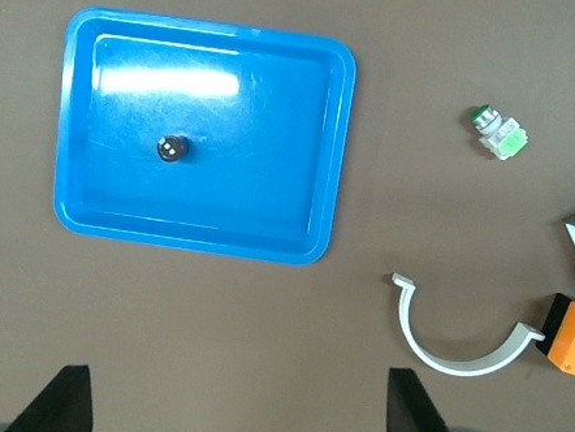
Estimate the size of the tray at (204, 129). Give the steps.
Actual size ≈ 33.3 cm
Edge pixels: (59, 117), (343, 155)
Size in the image = √((343 - 59)² + (155 - 117)²) = 287 px
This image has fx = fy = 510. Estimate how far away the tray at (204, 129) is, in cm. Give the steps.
Depth = focal length · actual size / size in the image = 510 · 33.3 / 287 = 59.2 cm
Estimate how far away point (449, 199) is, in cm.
61.5
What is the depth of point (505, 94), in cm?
59.4
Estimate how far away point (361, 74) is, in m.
0.60
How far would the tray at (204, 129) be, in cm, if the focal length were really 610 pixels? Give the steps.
Depth = focal length · actual size / size in the image = 610 · 33.3 / 287 = 70.8 cm
